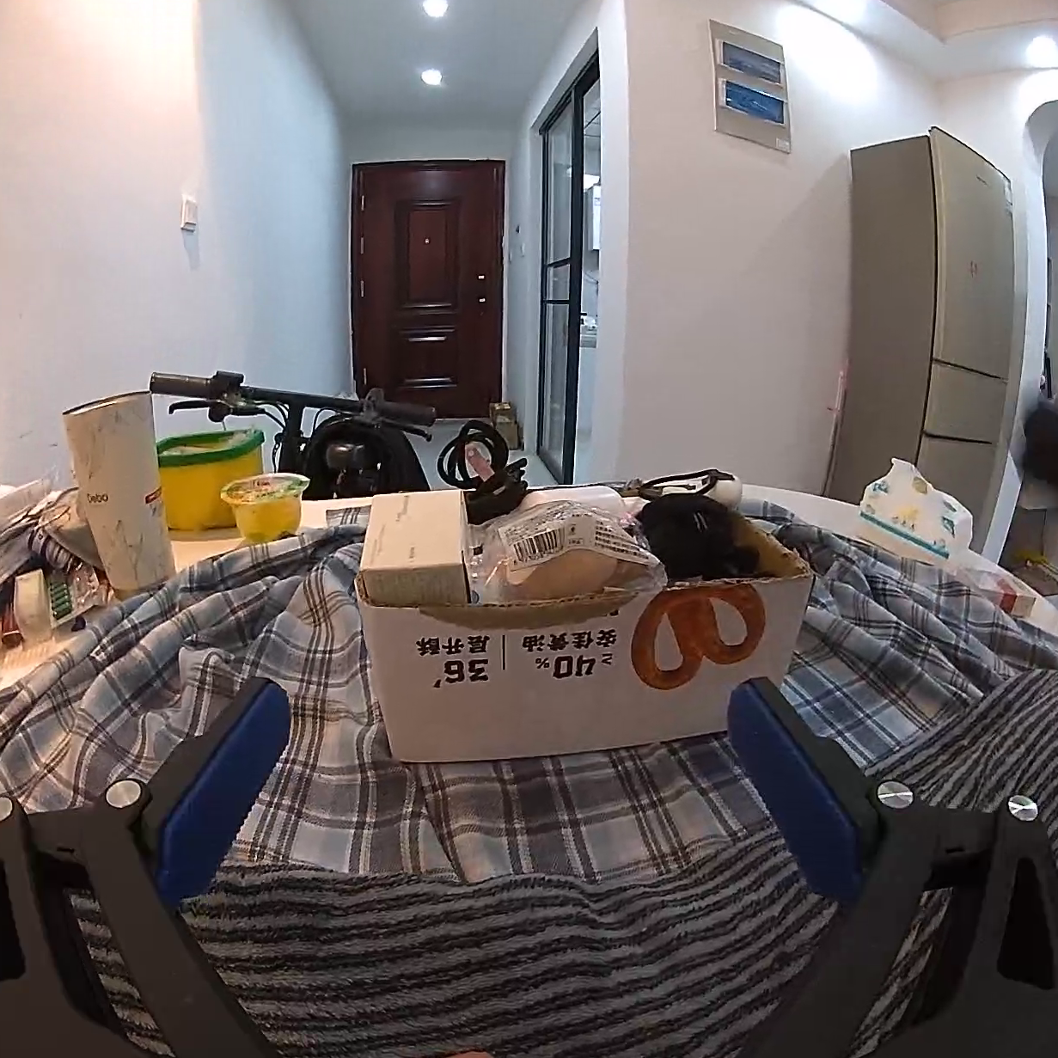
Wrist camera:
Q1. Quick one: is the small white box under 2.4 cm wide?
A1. No.

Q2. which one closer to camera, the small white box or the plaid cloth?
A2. The small white box.

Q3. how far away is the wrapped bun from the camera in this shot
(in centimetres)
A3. 22.0 cm.

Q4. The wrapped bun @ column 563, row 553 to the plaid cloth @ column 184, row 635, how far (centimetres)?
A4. 24.9 cm.

